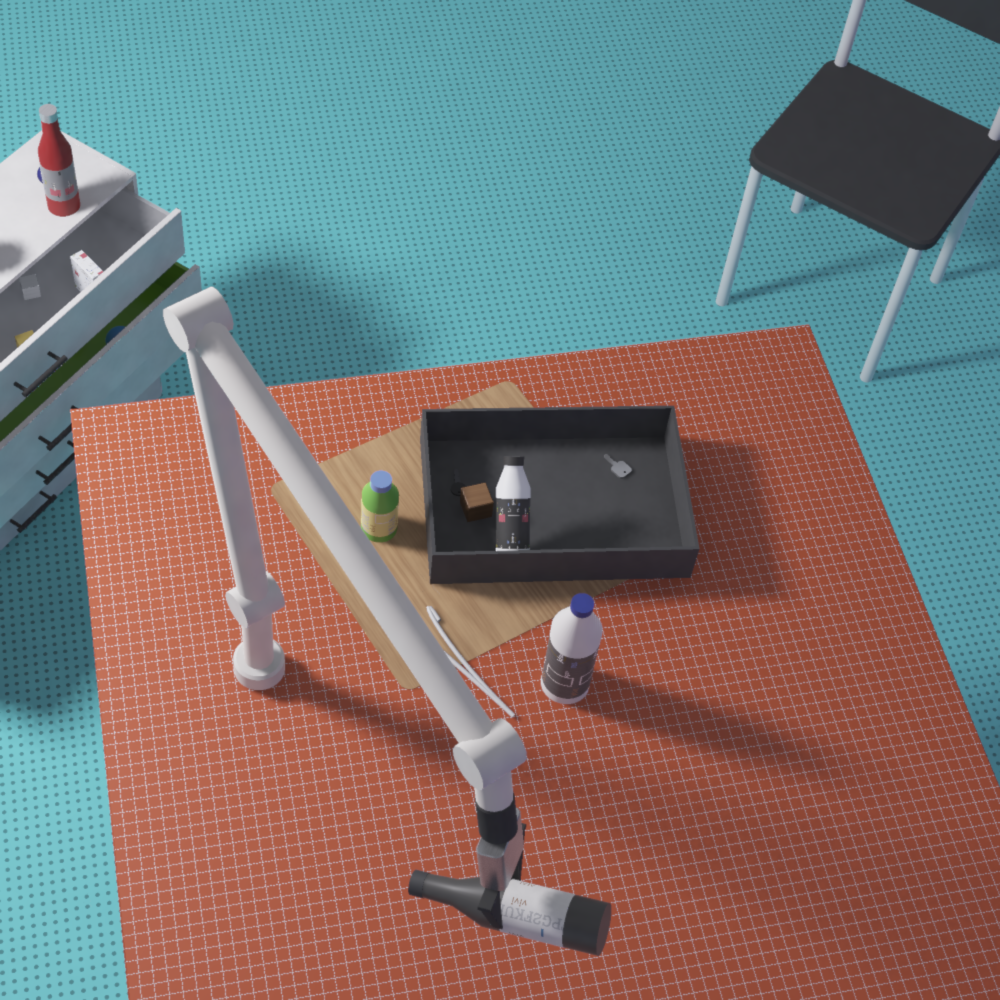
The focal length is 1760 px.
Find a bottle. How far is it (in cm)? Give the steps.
Location: (572, 651)
Opposite edges: (548, 643), (596, 653)
Size in pixels = √((596 − 548)² + (653 − 643)²) = 49 px
True size ≈ 6.5 cm
Depth = focal length × true size ÷ size in pixels = 1760 × 6.5 ÷ 49 = 233.5 cm
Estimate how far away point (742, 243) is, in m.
3.94
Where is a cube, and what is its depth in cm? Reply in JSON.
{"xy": [476, 502], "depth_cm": 255.9}
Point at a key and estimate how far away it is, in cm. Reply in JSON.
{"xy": [618, 467], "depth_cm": 266.0}
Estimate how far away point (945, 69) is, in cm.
466.7
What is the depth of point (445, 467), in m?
2.64
